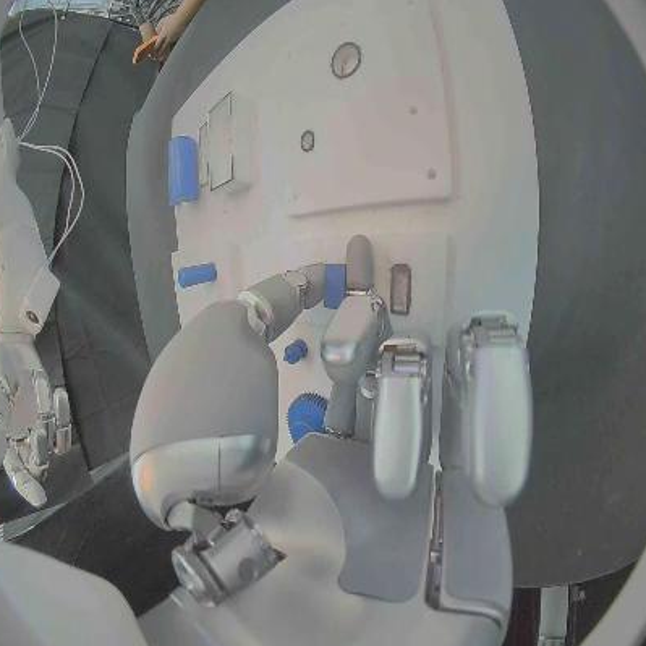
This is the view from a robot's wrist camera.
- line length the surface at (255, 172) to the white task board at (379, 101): 0.114 m.
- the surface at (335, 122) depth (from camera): 0.118 m.
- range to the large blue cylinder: 0.197 m.
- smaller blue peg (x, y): (196, 276)
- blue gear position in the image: (308, 415)
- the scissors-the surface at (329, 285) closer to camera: Not in view.
